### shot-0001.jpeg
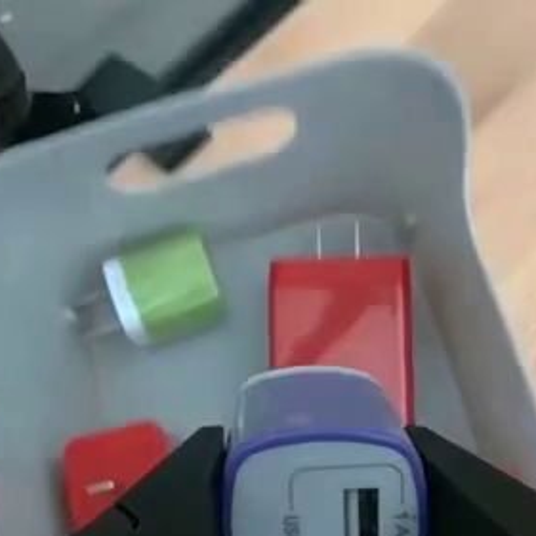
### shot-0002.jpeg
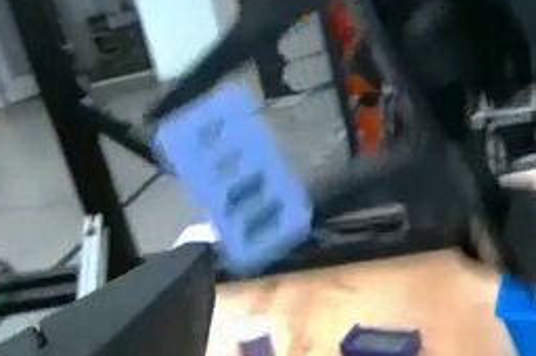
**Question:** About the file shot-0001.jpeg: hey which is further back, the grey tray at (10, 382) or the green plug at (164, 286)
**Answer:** The more distant is the green plug.

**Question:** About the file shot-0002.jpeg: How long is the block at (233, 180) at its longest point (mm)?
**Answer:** Around 52 mm long.

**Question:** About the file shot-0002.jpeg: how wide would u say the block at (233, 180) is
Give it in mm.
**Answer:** Around 28 mm, I'd say.

